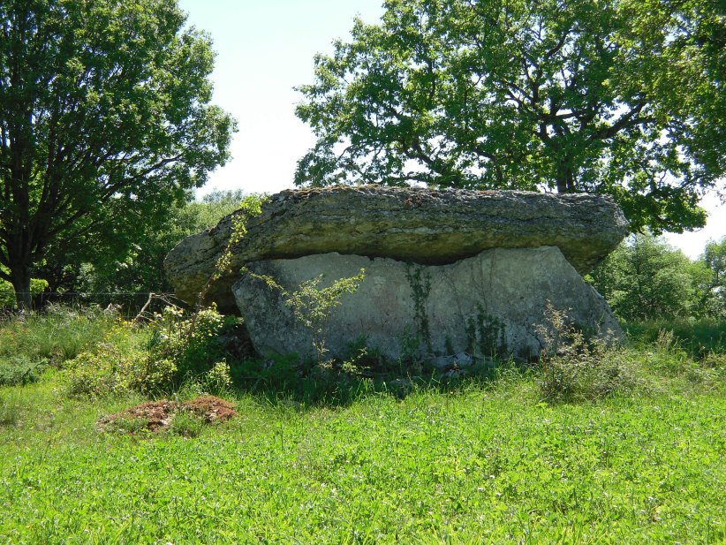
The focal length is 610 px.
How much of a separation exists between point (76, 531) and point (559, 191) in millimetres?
20335

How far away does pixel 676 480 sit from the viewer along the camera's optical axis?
485cm

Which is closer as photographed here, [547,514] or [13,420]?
[547,514]

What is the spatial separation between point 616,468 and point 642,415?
1955mm

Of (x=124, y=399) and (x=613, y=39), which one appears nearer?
(x=124, y=399)

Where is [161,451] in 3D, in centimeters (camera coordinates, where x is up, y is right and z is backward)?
(-176, -198, -599)

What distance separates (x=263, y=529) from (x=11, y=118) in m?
18.3

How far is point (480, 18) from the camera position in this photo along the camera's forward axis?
23.5m

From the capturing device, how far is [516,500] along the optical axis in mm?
4723

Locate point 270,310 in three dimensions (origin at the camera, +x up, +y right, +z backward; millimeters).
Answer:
(-670, -1629, -10758)

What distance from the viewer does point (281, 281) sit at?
10.9 m

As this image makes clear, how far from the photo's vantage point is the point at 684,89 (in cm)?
1630

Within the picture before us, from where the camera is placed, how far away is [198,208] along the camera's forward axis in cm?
3578

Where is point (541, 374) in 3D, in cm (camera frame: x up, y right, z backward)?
(-153, 266, -907)

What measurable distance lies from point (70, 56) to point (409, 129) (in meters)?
11.7

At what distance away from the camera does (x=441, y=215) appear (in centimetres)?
1087

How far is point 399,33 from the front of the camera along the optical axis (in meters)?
24.5

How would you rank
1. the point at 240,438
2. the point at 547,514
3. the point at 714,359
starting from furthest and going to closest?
the point at 714,359 > the point at 240,438 > the point at 547,514

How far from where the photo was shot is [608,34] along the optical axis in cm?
2123

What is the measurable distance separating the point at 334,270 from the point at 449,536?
24.7 ft

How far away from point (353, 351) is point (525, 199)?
4256mm

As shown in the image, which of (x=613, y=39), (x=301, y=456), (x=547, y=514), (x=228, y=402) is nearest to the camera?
(x=547, y=514)
